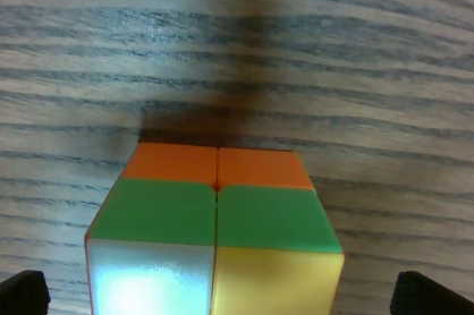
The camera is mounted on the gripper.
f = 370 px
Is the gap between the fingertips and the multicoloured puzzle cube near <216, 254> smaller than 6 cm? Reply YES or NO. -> YES
